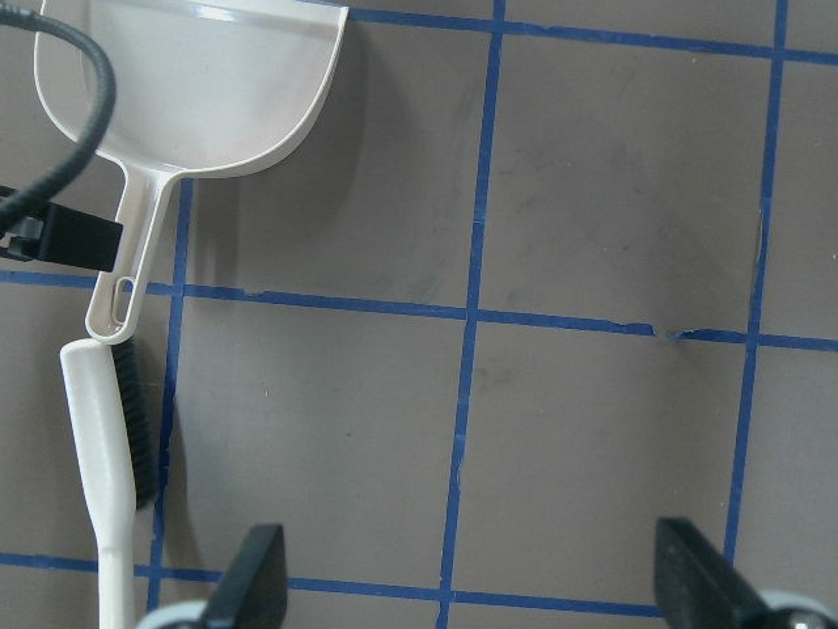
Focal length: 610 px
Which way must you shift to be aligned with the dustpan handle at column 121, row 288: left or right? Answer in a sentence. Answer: Compared with the jaws, the dustpan handle at column 121, row 288 is off to the left.
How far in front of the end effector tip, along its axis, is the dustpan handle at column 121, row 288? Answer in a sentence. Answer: Ignoring sideways offset, the dustpan handle at column 121, row 288 is ahead of the fingertips along the gripper's pointing direction by 11.8 in.
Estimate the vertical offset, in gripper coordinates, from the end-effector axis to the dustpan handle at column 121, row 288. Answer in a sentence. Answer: The TCP, moving up or down in the gripper's frame to center on the dustpan handle at column 121, row 288, needs to go 2.0 in up.
